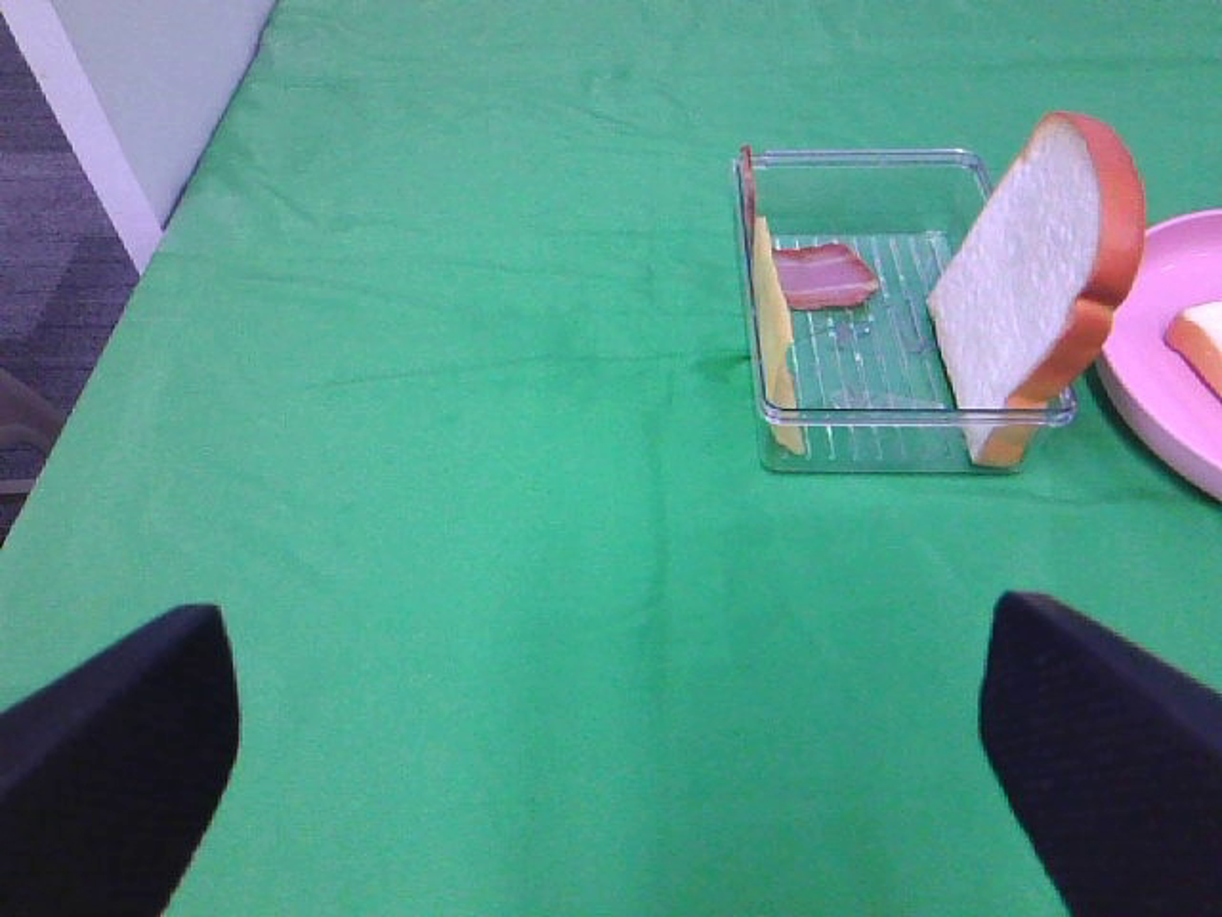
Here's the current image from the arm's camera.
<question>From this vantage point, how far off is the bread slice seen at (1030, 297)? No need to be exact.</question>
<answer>0.40 meters</answer>
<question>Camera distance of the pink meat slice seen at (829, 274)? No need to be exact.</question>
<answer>0.52 meters</answer>
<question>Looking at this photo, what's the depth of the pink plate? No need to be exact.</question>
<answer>0.46 meters</answer>
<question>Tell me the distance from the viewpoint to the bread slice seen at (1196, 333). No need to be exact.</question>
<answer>0.46 meters</answer>
